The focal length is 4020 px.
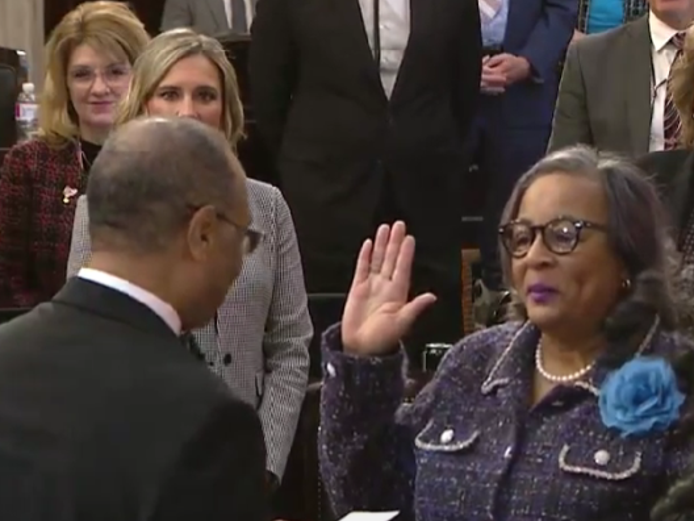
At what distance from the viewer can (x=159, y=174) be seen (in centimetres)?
526

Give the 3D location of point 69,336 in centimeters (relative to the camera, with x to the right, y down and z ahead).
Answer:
(-36, 10, 513)

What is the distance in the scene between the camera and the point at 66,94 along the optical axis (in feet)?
33.4

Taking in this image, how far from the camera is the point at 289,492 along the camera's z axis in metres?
9.03

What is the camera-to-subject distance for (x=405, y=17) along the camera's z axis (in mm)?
11846

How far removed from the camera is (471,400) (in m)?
6.56

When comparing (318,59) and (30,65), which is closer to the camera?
(318,59)

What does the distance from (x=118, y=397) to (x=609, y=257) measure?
177 cm

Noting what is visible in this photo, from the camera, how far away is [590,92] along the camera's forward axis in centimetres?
1089

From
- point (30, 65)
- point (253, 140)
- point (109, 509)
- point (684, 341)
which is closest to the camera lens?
point (109, 509)

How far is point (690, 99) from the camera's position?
31.1 ft

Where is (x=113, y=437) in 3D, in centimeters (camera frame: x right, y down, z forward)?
(-28, 22, 490)

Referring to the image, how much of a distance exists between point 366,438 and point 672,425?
0.68 m

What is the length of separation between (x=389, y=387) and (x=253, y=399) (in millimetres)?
1930

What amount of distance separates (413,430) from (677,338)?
53 centimetres

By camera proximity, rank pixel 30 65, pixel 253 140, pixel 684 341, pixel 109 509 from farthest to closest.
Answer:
pixel 30 65
pixel 253 140
pixel 684 341
pixel 109 509

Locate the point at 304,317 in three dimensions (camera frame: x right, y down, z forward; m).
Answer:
(-0.09, 0.12, 8.55)

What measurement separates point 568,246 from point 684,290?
1.53ft

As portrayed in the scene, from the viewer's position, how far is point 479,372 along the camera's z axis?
6632 mm

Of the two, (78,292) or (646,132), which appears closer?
(78,292)

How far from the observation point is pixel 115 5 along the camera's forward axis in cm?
1045

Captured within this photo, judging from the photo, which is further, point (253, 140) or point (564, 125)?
point (253, 140)

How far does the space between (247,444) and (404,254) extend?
60.5 inches
